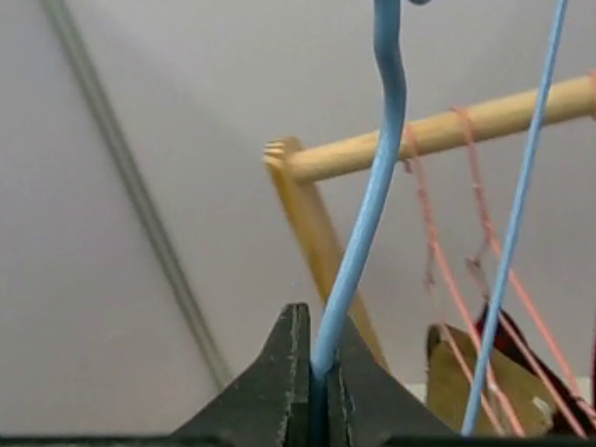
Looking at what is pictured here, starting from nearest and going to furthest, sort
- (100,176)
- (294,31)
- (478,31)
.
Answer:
(478,31) → (294,31) → (100,176)

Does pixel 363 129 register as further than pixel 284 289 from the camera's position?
No

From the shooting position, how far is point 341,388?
96 millimetres

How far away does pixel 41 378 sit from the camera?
1039mm

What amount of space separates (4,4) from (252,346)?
75.3 cm

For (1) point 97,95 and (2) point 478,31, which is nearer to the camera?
(2) point 478,31

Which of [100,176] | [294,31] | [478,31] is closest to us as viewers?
[478,31]

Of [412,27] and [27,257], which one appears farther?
[27,257]

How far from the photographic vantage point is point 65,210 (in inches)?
44.30

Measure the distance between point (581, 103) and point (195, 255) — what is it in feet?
3.072

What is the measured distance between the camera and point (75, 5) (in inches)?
45.37

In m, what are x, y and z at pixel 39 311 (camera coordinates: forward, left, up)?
(1.054, 0.407, -0.139)

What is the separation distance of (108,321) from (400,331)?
0.512 m

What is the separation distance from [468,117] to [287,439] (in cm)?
44.3

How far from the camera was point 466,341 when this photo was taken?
0.642 m

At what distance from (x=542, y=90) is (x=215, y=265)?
89.3 cm

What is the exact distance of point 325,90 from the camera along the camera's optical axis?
1.018 m

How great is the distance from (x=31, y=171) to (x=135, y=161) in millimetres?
212

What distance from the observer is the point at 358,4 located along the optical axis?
94.1 centimetres

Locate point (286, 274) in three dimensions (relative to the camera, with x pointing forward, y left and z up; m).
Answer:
(1.208, 0.021, -0.093)

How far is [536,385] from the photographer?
1.950 feet

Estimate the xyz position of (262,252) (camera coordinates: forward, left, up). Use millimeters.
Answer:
(1208, 63, -53)

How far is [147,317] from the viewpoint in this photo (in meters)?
1.247
